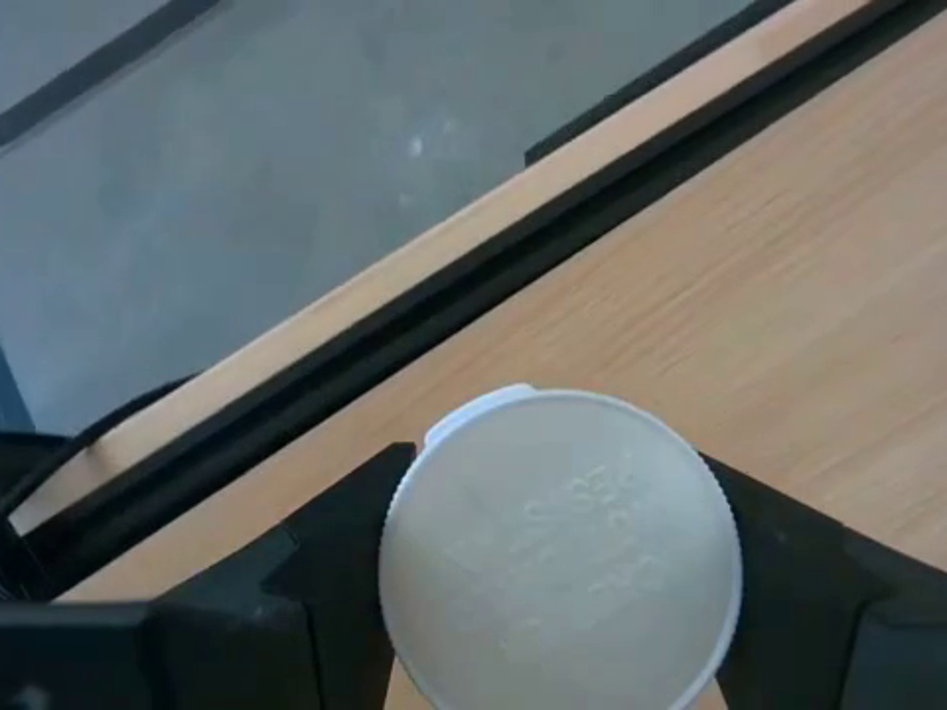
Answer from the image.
range to the white cap at (563, 543) from gripper tips: 0.032 m
